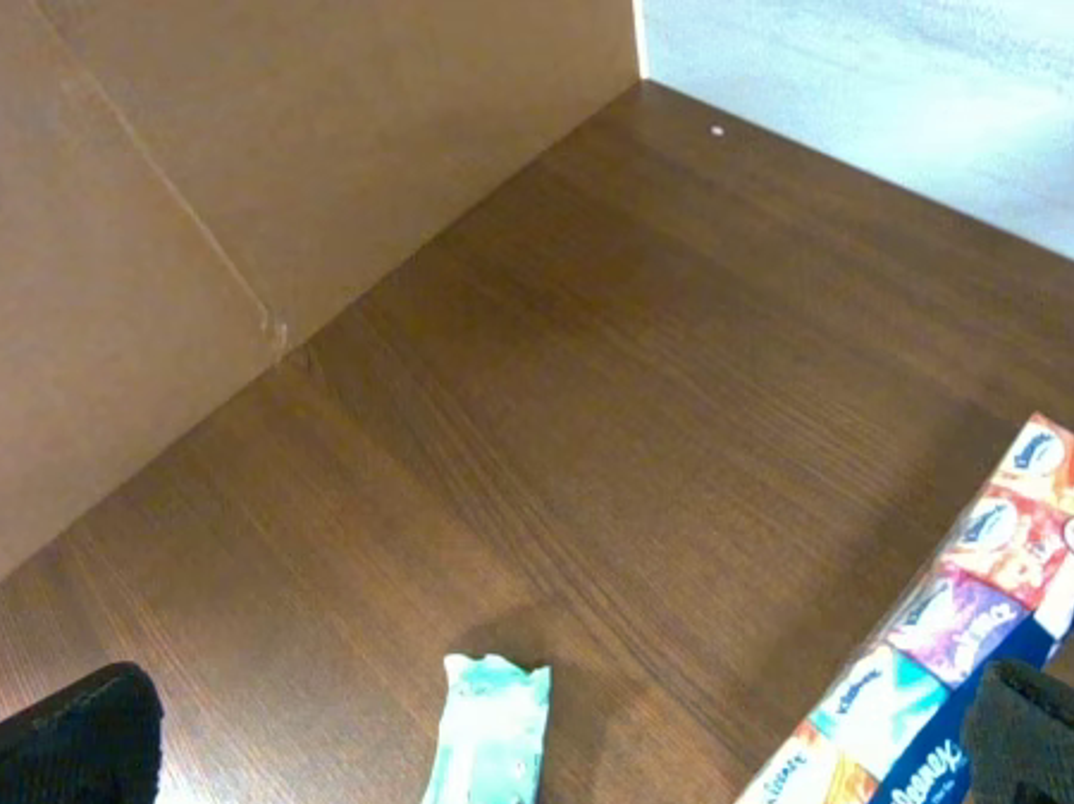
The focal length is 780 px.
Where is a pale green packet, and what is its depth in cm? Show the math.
Pixel: (483, 786)
Edges: (438, 754), (537, 772)
Size in the image = √((537 − 438)² + (772 − 754)²) = 101 px
Actual size ≈ 5.2 cm
Depth = focal length × actual size ÷ size in the image = 780 × 5.2 ÷ 101 = 40.2 cm
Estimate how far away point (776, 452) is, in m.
0.500
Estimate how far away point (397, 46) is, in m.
0.540
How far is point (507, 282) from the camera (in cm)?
62.1
